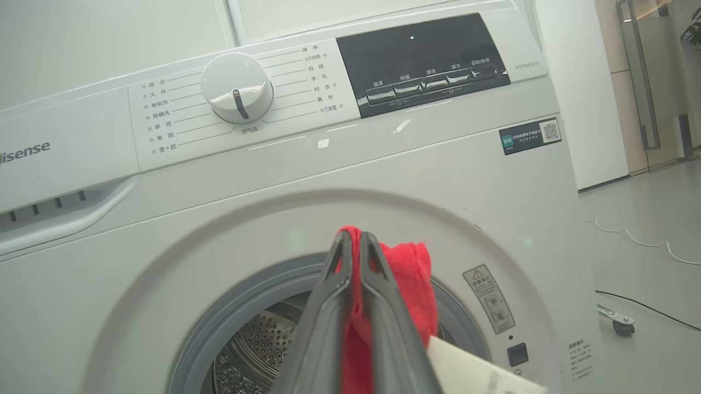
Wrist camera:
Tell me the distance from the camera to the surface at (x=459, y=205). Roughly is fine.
About 25 centimetres.
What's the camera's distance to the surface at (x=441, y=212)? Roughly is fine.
About 25 centimetres.
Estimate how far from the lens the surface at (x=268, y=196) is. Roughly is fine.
About 23 centimetres.
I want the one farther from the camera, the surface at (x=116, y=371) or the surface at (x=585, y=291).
The surface at (x=585, y=291).
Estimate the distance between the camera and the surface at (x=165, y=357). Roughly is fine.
About 23 centimetres.
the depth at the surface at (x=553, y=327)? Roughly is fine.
About 26 centimetres.
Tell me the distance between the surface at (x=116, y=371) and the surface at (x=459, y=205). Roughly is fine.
About 34 centimetres.
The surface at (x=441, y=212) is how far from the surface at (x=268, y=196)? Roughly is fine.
About 16 centimetres.
